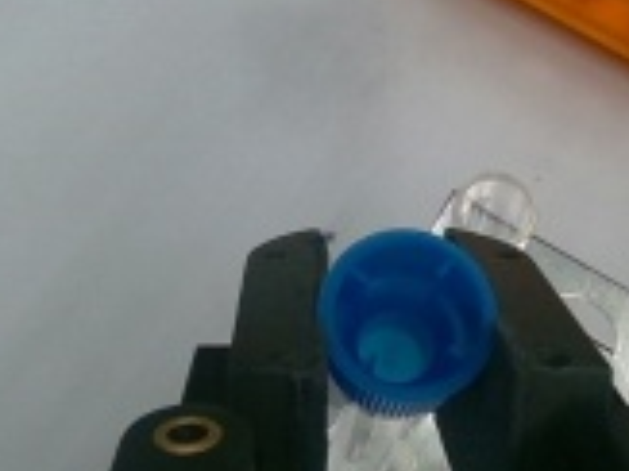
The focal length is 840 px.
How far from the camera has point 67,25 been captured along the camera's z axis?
297mm

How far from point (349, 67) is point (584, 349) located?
229 mm

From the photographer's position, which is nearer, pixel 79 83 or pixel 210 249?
pixel 210 249

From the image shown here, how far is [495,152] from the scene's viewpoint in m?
0.286

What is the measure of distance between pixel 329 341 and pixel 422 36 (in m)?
0.237

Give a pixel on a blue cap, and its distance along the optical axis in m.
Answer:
[407,318], 0.093 m

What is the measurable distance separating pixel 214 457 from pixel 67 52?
251 mm

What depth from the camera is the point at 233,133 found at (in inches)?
11.16

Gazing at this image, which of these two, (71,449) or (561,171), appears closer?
(71,449)

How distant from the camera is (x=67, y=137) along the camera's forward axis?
0.279 m

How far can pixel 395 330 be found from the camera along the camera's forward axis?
0.092m

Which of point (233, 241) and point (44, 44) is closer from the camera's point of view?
point (233, 241)

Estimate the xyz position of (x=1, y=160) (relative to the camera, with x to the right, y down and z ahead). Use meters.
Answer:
(-0.103, -0.025, 0.274)

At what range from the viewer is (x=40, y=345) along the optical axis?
249 millimetres

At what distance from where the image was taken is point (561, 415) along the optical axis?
0.251 feet

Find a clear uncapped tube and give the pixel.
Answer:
(495, 202)

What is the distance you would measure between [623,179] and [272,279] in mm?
220

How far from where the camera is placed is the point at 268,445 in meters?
0.077

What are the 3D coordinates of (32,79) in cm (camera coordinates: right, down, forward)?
(-9.7, -5.4, 28.8)
